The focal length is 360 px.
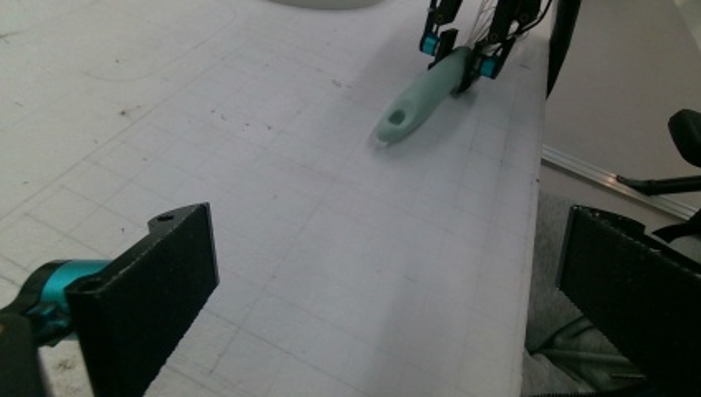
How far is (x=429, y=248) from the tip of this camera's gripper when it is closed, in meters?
0.094

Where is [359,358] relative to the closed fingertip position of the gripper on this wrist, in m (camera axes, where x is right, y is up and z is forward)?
(-0.006, -0.062, 0.042)

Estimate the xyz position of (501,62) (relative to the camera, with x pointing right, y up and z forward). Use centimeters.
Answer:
(11.5, 10.4, 27.1)

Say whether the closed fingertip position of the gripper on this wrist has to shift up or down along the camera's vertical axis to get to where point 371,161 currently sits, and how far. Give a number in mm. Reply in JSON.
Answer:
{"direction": "up", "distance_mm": 32}

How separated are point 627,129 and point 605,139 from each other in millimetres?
170

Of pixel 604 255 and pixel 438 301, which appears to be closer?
pixel 604 255

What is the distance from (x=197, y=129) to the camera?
22.4cm

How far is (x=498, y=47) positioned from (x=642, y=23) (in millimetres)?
2916

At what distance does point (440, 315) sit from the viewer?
175mm

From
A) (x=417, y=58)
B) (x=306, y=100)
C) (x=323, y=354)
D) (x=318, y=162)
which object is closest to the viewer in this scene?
(x=323, y=354)

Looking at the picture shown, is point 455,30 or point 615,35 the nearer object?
point 455,30

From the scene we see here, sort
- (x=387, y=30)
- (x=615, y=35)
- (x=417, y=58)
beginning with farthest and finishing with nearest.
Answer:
(x=615, y=35), (x=387, y=30), (x=417, y=58)

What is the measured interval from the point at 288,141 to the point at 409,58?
0.526 feet

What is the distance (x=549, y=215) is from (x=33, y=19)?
0.479m

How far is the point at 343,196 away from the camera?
21.2 cm

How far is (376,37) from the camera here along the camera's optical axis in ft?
1.118

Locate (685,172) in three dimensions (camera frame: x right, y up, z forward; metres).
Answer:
(1.256, 0.097, 1.337)

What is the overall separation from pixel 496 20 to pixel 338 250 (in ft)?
0.648

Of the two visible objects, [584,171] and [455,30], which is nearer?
[455,30]

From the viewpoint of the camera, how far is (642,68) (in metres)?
1.885

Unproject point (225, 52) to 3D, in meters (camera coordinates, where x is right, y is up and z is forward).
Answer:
(-0.099, 0.116, 0.284)

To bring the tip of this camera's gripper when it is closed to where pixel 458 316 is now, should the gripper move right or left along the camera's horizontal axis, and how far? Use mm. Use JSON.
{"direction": "right", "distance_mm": 44}

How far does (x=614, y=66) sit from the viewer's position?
72.15 inches

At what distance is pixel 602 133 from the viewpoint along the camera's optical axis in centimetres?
141.4

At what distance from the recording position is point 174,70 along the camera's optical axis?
25.8cm

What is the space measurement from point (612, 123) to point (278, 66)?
1665mm

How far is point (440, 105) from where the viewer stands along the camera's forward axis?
288mm
